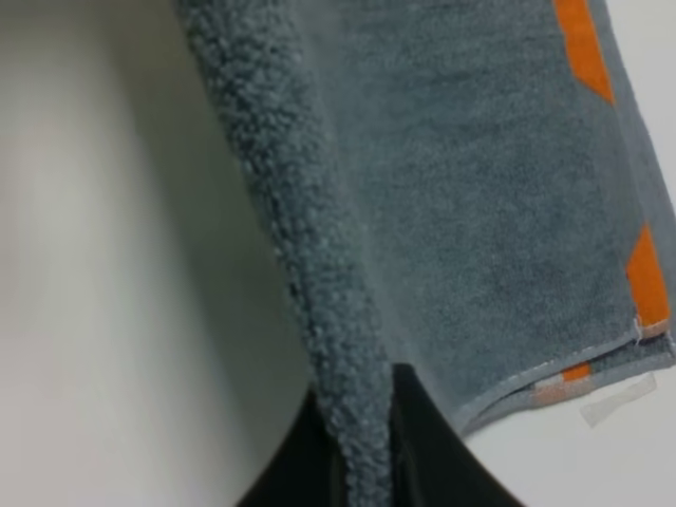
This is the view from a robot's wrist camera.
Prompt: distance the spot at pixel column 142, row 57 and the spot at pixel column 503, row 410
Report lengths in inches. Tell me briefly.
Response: Close to 8.4 inches.

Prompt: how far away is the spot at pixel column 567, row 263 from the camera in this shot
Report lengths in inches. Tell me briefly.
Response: About 11.4 inches.

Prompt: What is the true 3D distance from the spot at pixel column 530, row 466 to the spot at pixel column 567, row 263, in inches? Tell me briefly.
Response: About 3.6 inches.

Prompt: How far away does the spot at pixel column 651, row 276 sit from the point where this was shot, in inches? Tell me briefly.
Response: About 11.9 inches.

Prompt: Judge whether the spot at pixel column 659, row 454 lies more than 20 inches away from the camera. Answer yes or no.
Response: no

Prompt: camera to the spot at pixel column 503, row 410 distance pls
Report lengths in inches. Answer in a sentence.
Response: It's about 11.1 inches away.

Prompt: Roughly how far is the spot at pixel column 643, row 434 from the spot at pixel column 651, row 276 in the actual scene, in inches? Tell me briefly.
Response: About 2.9 inches apart.

